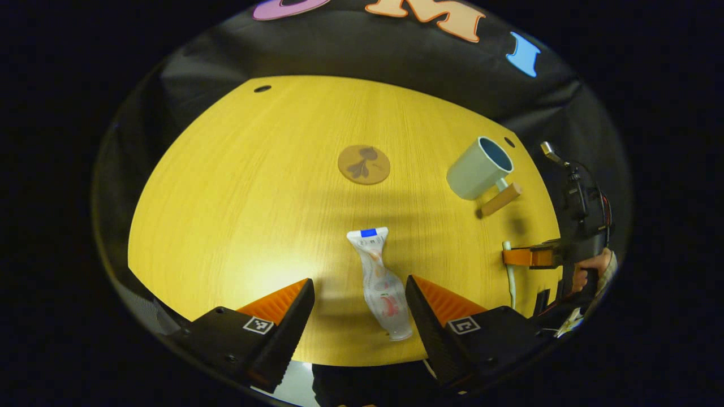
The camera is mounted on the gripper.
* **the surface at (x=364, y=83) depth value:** 451 millimeters.
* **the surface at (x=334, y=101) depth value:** 375 millimeters.
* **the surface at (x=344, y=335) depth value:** 167 millimeters.
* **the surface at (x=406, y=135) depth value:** 352 millimeters.
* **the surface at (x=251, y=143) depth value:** 275 millimeters.
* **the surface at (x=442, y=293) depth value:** 114 millimeters.
